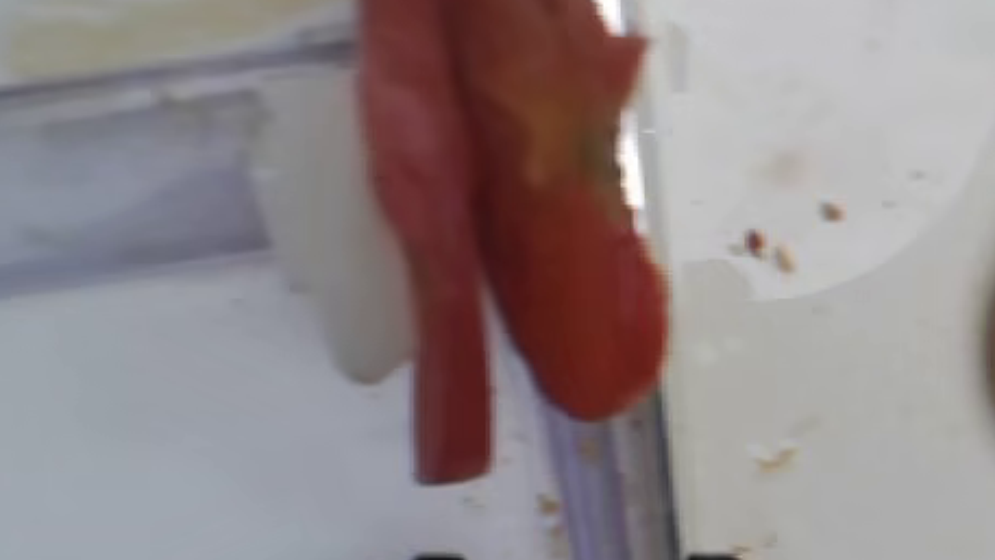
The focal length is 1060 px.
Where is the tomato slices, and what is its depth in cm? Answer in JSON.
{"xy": [514, 177], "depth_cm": 14.8}
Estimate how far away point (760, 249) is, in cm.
20.3
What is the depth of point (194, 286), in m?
0.19
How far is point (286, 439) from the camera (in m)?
0.21
